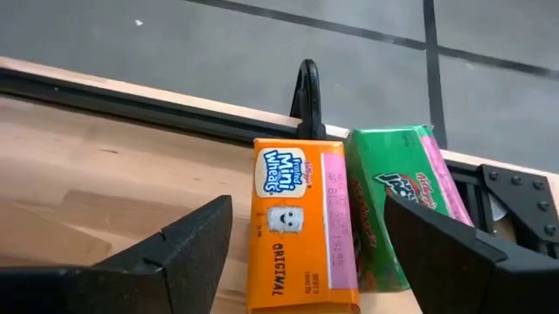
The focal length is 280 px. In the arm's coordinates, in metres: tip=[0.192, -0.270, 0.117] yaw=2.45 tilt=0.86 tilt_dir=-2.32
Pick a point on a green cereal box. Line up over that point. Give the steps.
Green cereal box: at (395, 161)
Going straight down, the gripper lands at: (311, 206)
Gap right in the picture ≈ 0.041 m
Gap up in the picture ≈ 0.025 m
Picture right, in the arm's axes = (cos(yaw), sin(yaw)) = (cos(2.45), sin(2.45)) = (-0.770, 0.638)
Picture up, in the arm's axes = (-sin(yaw), cos(yaw)) = (-0.638, -0.770)
Move = gap right × picture right + gap up × picture up = 0.041 × (-0.770, 0.638) + 0.025 × (-0.638, -0.770) = (-0.048, 0.007) m
Goal = tip + move = (0.192, -0.270) + (-0.048, 0.007) = (0.144, -0.263) m
Length of the move = √((-0.048)² + 0.007²) = 0.049 m
Lined up already (within 0.02 m)? 0.049 ≥ 0.02, so no
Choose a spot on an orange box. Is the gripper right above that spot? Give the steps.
Orange box: at (301, 260)
Going straight down, the gripper lands at: (311, 206)
Gap right in the picture ≈ -0.004 m
Gap up in the picture ≈ -0.020 m
Picture right, in the arm's axes = (cos(yaw), sin(yaw)) = (cos(2.45), sin(2.45)) = (-0.770, 0.638)
Picture up, in the arm's axes = (-sin(yaw), cos(yaw)) = (-0.638, -0.770)
Move = gap right × picture right + gap up × picture up = -0.004 × (-0.770, 0.638) + (-0.020) × (-0.638, -0.770) = (0.016, 0.013) m
Goal = tip + move = (0.192, -0.270) + (0.016, 0.013) = (0.208, -0.257) m
Length of the move = √(0.016² + 0.013²) = 0.021 m
Lined up (within 0.02 m)? 0.021 ≥ 0.02, so no
